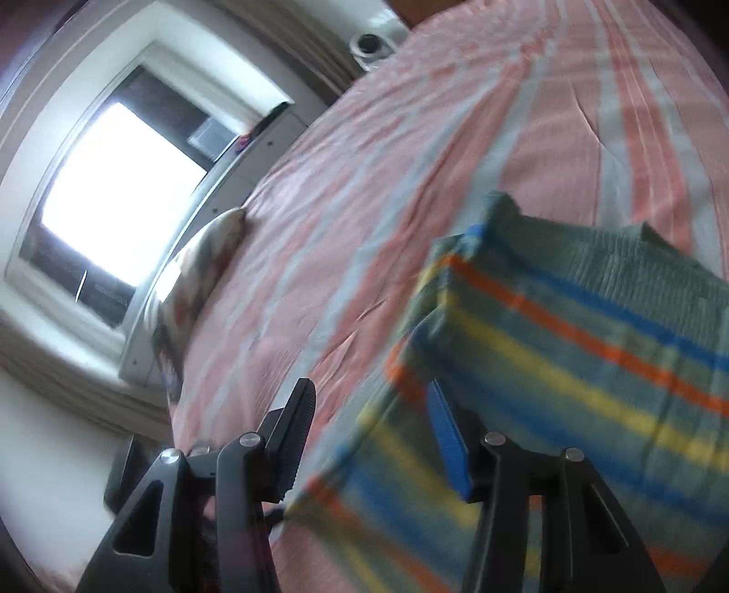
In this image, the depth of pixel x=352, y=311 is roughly 20.0 centimeters.
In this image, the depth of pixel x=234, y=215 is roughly 52.7 centimeters.
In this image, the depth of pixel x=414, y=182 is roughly 22.1 centimeters.
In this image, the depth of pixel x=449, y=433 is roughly 8.1 centimeters.
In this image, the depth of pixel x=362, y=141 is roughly 33.8 centimeters.
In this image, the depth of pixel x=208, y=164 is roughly 223.1 centimeters.
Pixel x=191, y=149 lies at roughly 206.0 centimeters from the camera.
